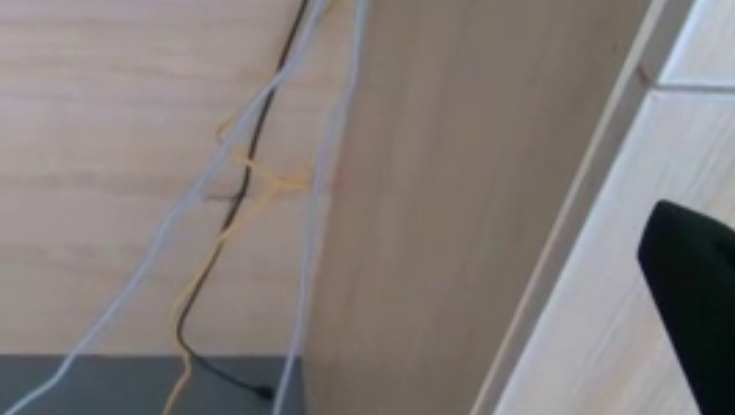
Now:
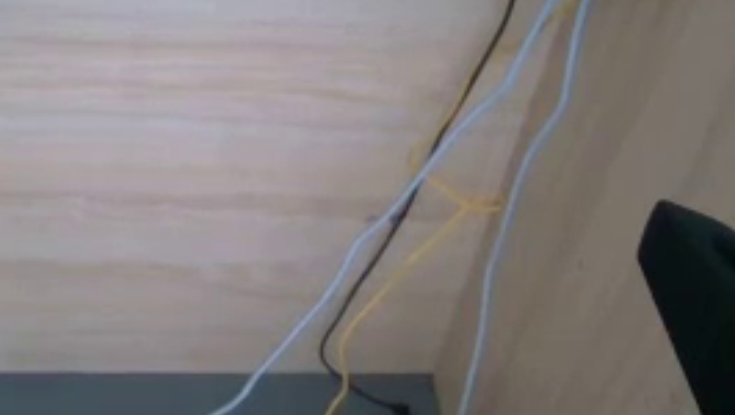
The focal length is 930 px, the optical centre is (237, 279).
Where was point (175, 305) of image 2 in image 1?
[30, 286]
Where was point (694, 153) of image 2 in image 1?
[434, 122]
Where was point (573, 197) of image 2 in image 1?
[372, 173]
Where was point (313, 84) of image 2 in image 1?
[127, 61]
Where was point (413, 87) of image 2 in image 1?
[228, 64]
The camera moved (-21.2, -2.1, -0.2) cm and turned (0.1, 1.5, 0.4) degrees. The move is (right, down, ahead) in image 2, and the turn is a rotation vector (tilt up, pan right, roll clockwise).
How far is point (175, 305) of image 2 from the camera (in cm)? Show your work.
In image 1: (30, 286)
Lens distortion: small
With the camera's turn undone = (30, 286) rotated by (-0.1, -1.5, -0.4) degrees = (4, 289)
Shift in x = 4 - 175 = -171 px
Pixels from centre = 4 - 237 = -233 px
Depth = (focal length × move right - pixels from centre × move ahead) / shift = (930 × (-21.2) - (-233) × (-0.2)) / (-171) = (-19716 - 46.6) / (-171) = -19762.6 / (-171) = 115.6 cm
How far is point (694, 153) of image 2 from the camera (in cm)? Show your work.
In image 1: (434, 122)
Lens distortion: small
With the camera's turn undone = (434, 122) rotated by (-0.1, -1.5, -0.4) degrees = (408, 123)
Shift in x = 408 - 694 = -286 px
Pixels from centre = 408 - 237 = 171 px
Depth = (focal length × move right - pixels from centre × move ahead) / shift = (930 × (-21.2) - 171 × (-0.2)) / (-286) = (-19716 - (-34.2)) / (-286) = -19681.8 / (-286) = 68.8 cm
